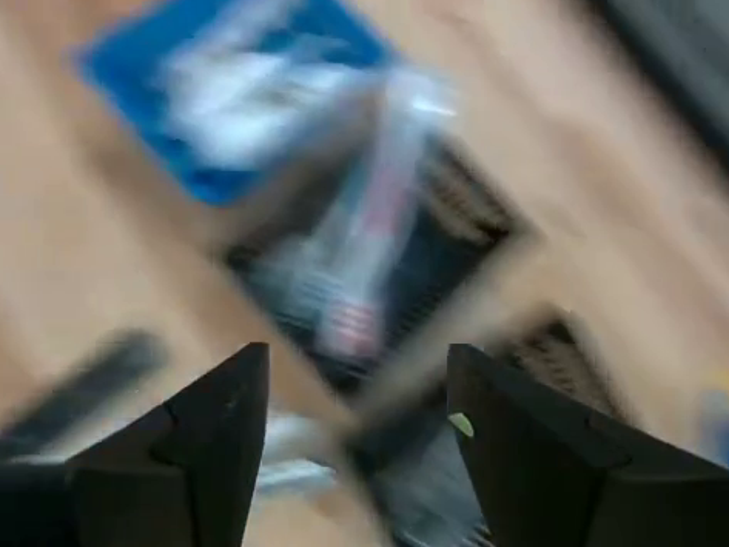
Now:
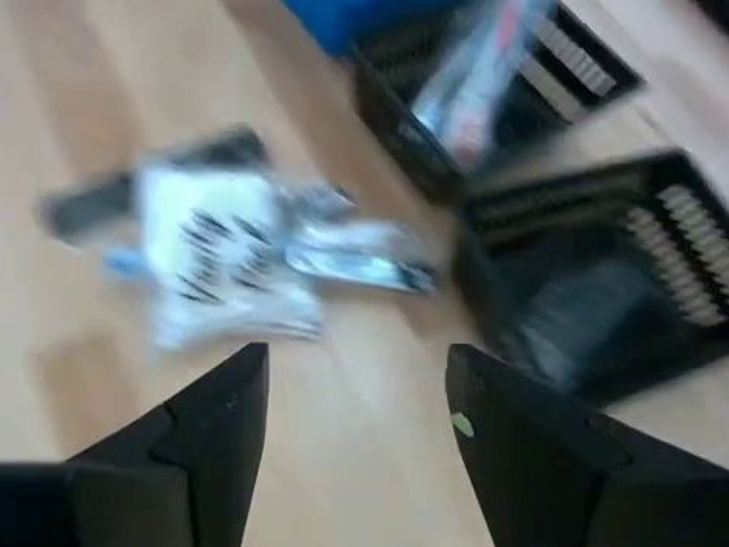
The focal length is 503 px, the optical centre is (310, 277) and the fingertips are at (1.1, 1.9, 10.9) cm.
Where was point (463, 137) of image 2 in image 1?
[351, 325]
